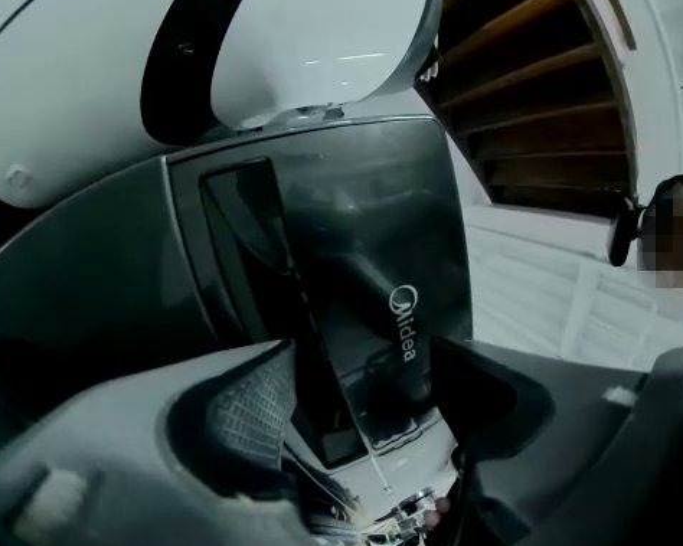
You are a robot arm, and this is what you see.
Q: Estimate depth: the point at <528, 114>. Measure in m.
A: The point at <528, 114> appears at a camera distance of 0.772 m.
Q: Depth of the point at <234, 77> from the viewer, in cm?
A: Measured from the camera, the point at <234, 77> is 19.7 cm away.
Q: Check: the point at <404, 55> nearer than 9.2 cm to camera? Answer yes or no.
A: No.
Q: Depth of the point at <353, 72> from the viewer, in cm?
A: The estimated depth of the point at <353, 72> from the camera is 26.0 cm.
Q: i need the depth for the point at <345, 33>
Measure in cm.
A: The point at <345, 33> appears at a camera distance of 18.7 cm.
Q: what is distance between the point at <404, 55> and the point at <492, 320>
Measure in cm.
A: The point at <404, 55> and the point at <492, 320> are 301.5 cm apart.
